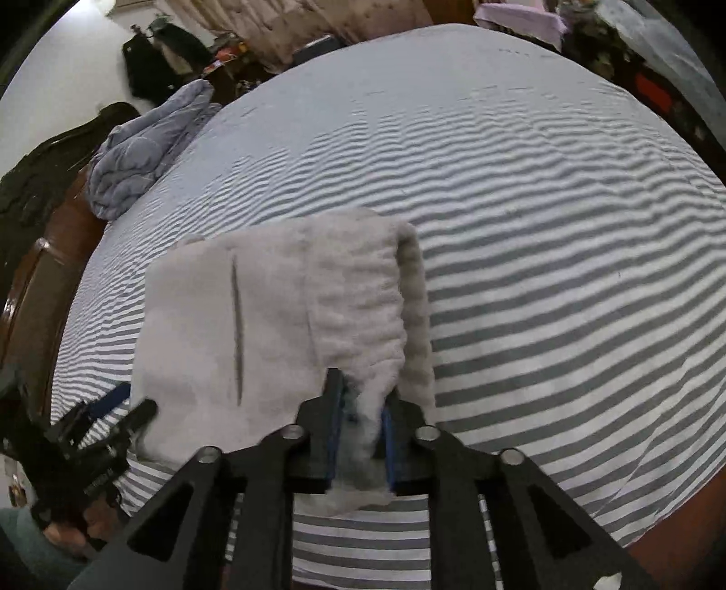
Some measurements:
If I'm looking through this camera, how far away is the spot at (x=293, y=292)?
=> 138 millimeters
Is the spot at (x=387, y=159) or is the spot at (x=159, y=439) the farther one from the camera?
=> the spot at (x=387, y=159)
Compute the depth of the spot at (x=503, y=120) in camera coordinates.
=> 241 millimeters
